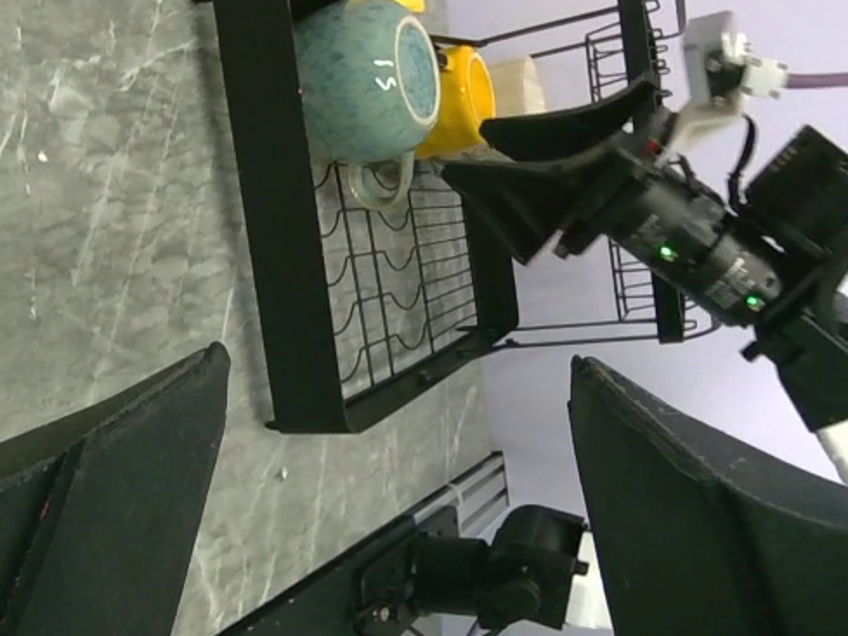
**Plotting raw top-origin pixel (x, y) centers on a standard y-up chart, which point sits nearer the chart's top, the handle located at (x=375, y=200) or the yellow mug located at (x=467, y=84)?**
the handle

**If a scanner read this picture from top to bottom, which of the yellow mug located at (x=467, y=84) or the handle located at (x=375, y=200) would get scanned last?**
the handle

